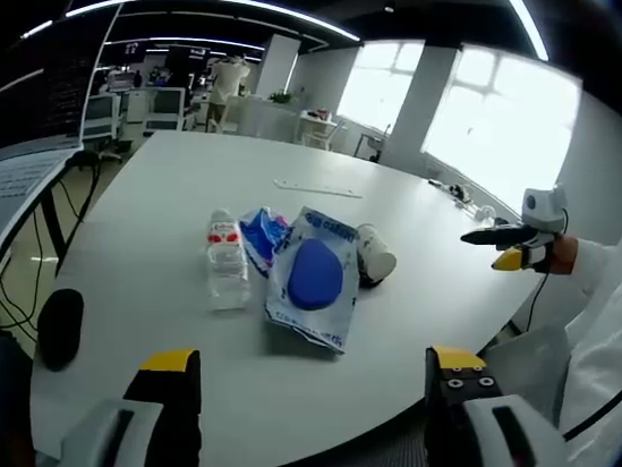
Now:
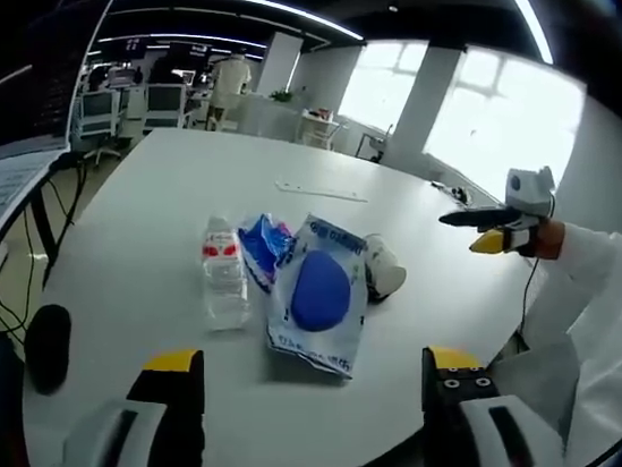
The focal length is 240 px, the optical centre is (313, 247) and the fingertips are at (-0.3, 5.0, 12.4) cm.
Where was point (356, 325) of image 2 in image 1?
[348, 306]
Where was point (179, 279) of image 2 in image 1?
[184, 270]
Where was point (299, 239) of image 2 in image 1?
[295, 228]
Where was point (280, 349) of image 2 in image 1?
[277, 322]
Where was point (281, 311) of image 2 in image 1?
[278, 290]
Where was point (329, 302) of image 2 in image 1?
[322, 284]
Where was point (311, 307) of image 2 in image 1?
[306, 289]
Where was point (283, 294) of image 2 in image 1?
[280, 276]
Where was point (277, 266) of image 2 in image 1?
[274, 252]
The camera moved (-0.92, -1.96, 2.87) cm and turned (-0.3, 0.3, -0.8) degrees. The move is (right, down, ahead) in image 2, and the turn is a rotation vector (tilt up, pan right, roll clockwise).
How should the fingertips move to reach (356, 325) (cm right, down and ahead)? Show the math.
Same point in image 1: (348, 306)
Lens distortion: too large to triangulate
Depth by eye: about 28.4 cm
Right of the camera: about 5.3 cm
Down from the camera: about 9.7 cm
From the fingertips = (right, down, depth) - fingertips = (5.3, 9.7, 28.4) - (-0.3, 5.0, 12.4) = (5.6, 4.7, 16.0) cm
Between the fingers? no
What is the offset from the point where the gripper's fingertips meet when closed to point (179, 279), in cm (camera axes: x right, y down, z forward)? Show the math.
Same point in image 1: (184, 270)
Lens distortion: too large to triangulate
Depth by eye: about 27.5 cm
Right of the camera: about -17.5 cm
Down from the camera: about 4.1 cm
From the fingertips = (right, down, depth) - fingertips = (-17.5, 4.1, 27.5) - (-0.3, 5.0, 12.4) = (-17.2, -0.9, 15.1) cm
Between the fingers? no
